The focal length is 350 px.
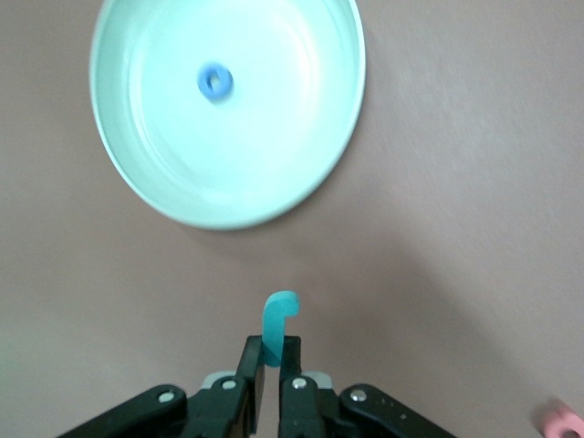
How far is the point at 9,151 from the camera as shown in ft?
1.044

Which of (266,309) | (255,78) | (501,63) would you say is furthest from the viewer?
(255,78)

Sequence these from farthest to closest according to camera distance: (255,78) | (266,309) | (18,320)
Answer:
(18,320), (255,78), (266,309)

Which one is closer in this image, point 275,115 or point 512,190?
point 512,190

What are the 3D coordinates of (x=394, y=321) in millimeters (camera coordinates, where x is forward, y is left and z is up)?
(240, -68, -67)

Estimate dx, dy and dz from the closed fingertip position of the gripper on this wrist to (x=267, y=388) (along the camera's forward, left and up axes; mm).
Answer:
(108, 11, -66)

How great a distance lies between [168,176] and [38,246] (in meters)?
0.163

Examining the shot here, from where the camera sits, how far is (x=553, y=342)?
0.214m

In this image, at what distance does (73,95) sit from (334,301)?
10.66 inches

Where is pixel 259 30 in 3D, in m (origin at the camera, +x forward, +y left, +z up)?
(0.239, 0.024, 0.131)

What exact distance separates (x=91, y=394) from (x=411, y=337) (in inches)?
11.50

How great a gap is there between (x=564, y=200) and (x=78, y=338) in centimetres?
39.2

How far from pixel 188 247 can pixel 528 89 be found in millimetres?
251

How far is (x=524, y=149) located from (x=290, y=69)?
0.153 metres

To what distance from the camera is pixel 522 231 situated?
213mm

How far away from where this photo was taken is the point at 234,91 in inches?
9.80

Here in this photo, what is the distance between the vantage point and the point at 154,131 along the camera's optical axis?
26.7cm

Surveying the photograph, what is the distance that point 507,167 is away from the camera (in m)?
0.211

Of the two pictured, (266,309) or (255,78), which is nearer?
(266,309)

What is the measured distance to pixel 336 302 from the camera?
0.250m

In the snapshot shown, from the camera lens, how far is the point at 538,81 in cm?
20.2

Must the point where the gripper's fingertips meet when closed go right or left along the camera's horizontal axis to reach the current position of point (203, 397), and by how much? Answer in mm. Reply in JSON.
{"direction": "left", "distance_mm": 20}

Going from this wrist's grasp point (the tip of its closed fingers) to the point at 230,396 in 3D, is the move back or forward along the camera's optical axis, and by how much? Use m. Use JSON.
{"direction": "back", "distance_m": 0.054}

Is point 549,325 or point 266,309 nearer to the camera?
point 266,309

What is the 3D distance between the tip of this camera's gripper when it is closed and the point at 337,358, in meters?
0.105

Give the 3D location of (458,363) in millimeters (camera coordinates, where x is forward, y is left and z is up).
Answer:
(231, -108, -93)

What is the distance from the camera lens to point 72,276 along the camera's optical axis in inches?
12.38
